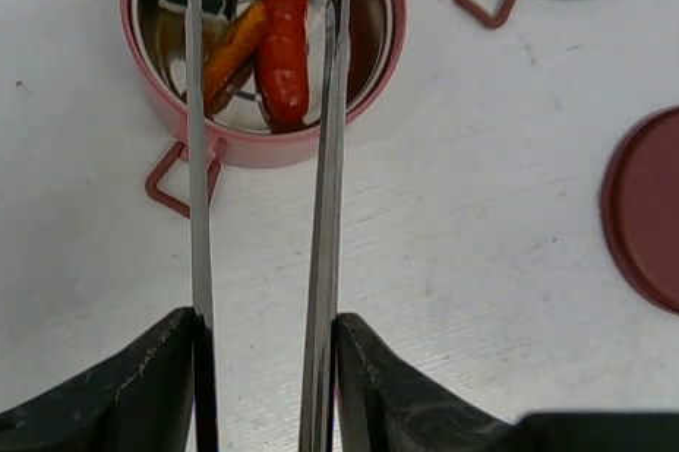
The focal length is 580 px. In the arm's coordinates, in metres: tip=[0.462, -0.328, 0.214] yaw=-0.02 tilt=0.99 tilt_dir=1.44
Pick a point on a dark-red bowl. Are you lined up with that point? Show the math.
Dark-red bowl: pixel (382, 66)
Going straight down, the gripper lands at: (223, 317)
Gap right in the image ≈ 0.076 m
Gap up in the image ≈ 0.132 m
Image right, in the arm's axes = (cos(yaw), sin(yaw)) = (cos(-0.02), sin(-0.02)) = (1.000, -0.020)
Image up, in the arm's axes = (-sin(yaw), cos(yaw)) = (0.020, 1.000)
Move = gap right * image right + gap up * image up = 0.076 * (1.000, -0.020) + 0.132 * (0.020, 1.000) = (0.079, 0.130) m
New position = tip + move = (0.462, -0.328) + (0.079, 0.130) = (0.541, -0.198) m
Length of the move = sqrt(0.079^2 + 0.130^2) = 0.152 m
Lined up (within 0.02 m)? 0.152 >= 0.02, so no
